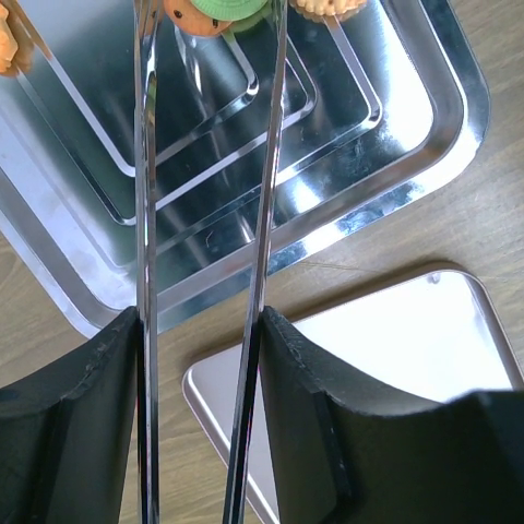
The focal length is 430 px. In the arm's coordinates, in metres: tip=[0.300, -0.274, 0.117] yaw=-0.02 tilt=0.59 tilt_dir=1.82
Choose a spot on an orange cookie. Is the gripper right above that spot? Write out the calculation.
Orange cookie: at (206, 27)
Going straight down, the gripper lands at: (233, 239)
Offset right in the picture ≈ -0.013 m
Offset up in the picture ≈ 0.109 m
Picture right, in the arm's axes = (cos(yaw), sin(yaw)) = (cos(-0.02), sin(-0.02)) = (1.000, -0.020)
Picture up, in the arm's axes = (-sin(yaw), cos(yaw)) = (0.020, 1.000)
Move = offset right × picture right + offset up × picture up = -0.013 × (1.000, -0.020) + 0.109 × (0.020, 1.000) = (-0.011, 0.109) m
New position = tip + move = (0.300, -0.274) + (-0.011, 0.109) = (0.289, -0.165) m
Distance to move = √((-0.011)² + 0.109²) = 0.110 m
Lined up (within 0.02 m)? 0.110 ≥ 0.02, so no
